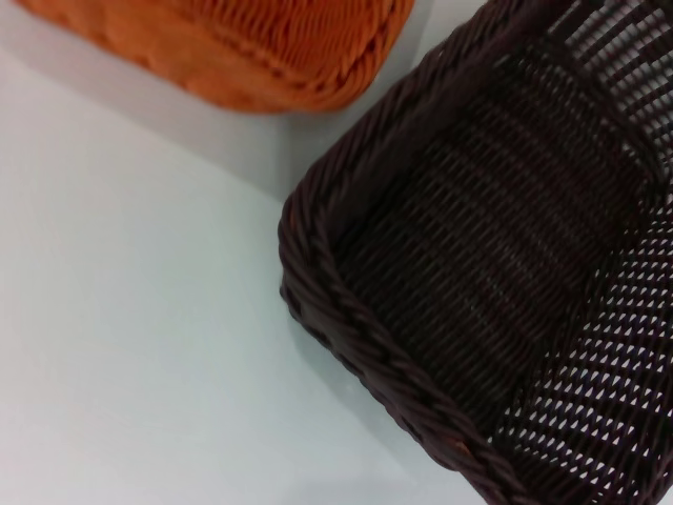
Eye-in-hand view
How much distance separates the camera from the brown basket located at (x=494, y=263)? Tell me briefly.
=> Depth: 358mm.
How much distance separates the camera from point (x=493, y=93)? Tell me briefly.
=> Depth: 383mm.
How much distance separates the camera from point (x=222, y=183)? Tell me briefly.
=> Depth: 320mm.
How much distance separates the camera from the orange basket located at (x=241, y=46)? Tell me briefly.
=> Depth: 234mm.
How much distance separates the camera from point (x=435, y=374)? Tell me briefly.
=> Depth: 330mm.
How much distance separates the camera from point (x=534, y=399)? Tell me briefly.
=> Depth: 341mm.
